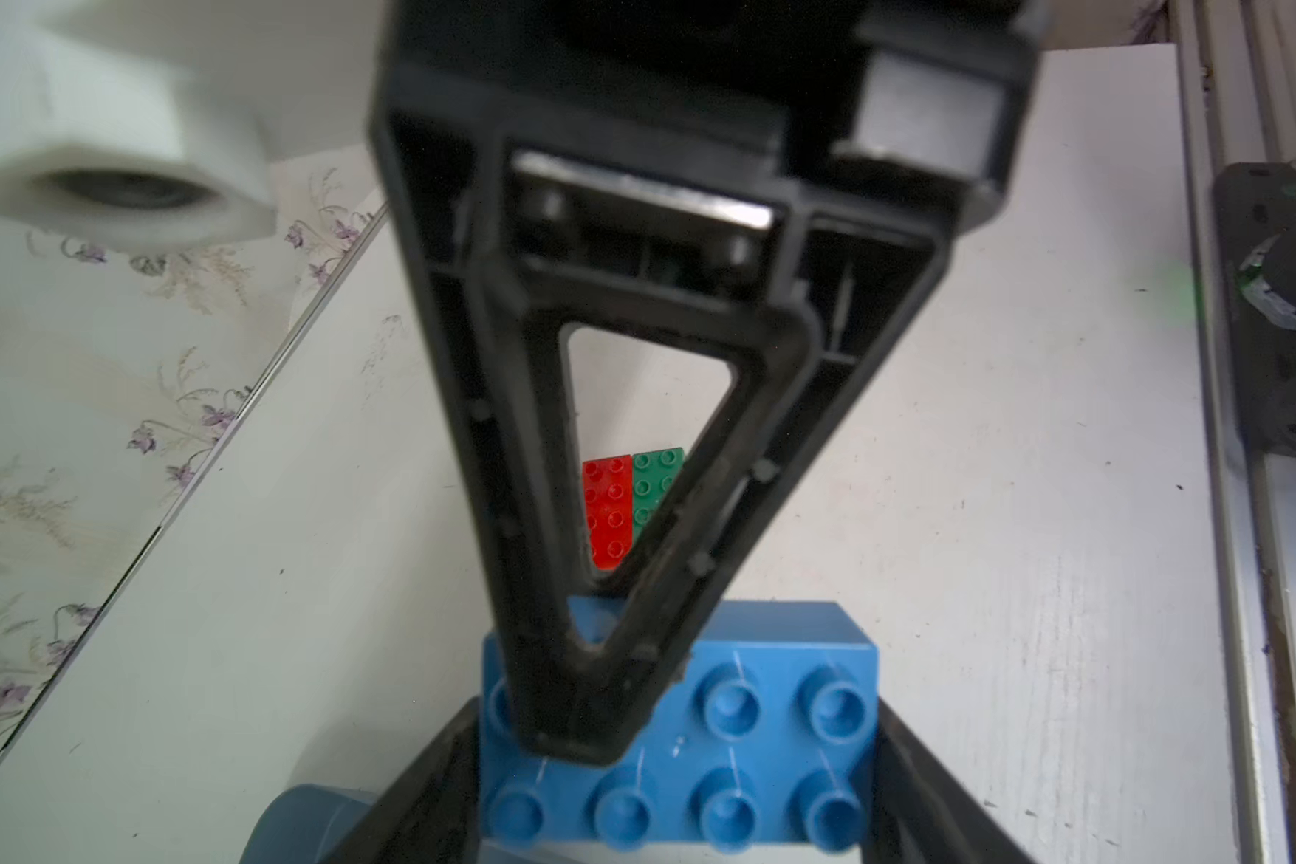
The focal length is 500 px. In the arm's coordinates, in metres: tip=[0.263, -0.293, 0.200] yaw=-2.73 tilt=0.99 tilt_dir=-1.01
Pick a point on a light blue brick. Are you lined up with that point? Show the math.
Light blue brick: at (745, 767)
Going straight down, the gripper lands at: (676, 717)
Gap right in the picture ≈ 0.013 m
Gap up in the picture ≈ -0.008 m
Picture right, in the arm's axes = (cos(yaw), sin(yaw)) = (cos(-2.73), sin(-2.73)) = (-0.916, -0.400)
Picture up, in the arm's axes = (-sin(yaw), cos(yaw)) = (0.400, -0.916)
Move = gap right · picture right + gap up · picture up = 0.013 · (-0.916, -0.400) + (-0.008) · (0.400, -0.916) = (-0.015, 0.002) m
Target = tip + move = (0.263, -0.293) + (-0.015, 0.002) = (0.248, -0.291) m
Length of the move = √((-0.015)² + 0.002²) = 0.015 m
Lined up (within 0.02 m)? 0.015 < 0.02, so yes
